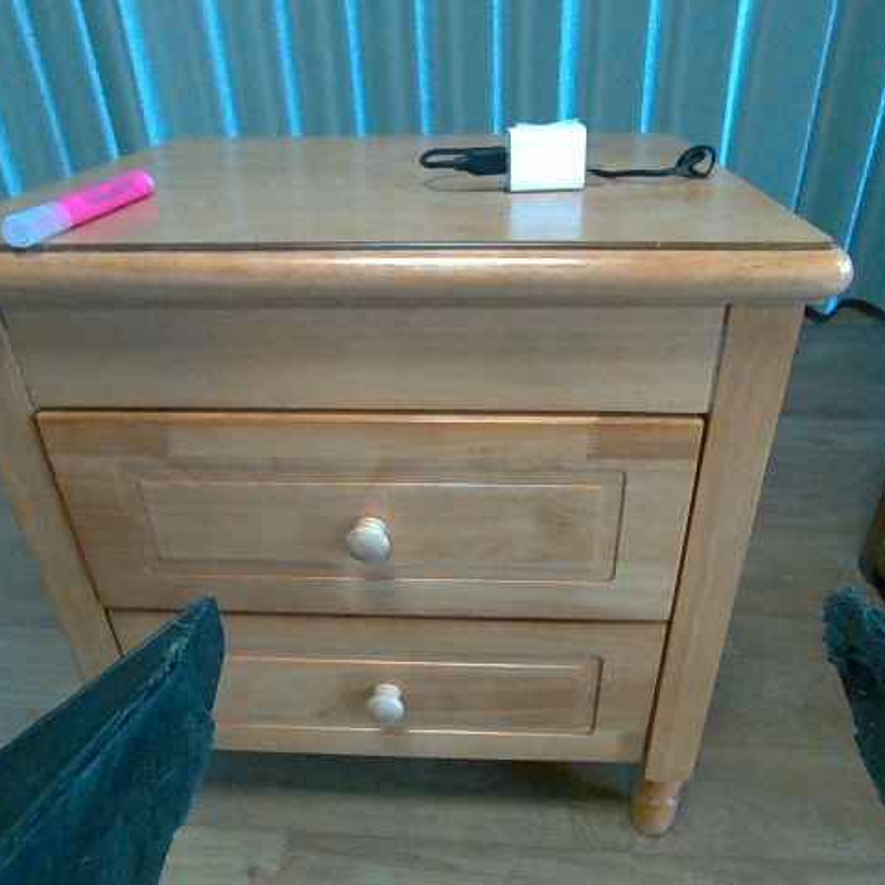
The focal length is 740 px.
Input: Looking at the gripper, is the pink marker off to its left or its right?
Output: left
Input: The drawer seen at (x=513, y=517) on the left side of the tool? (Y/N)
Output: N
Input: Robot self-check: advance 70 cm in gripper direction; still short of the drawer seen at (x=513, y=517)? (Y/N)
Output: N
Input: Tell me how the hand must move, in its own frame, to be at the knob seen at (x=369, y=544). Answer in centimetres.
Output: left 5.8 cm, then down 18.8 cm, then forward 26.3 cm
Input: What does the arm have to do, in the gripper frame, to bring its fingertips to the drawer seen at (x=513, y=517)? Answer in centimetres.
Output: right 2.5 cm, then down 17.7 cm, then forward 27.5 cm
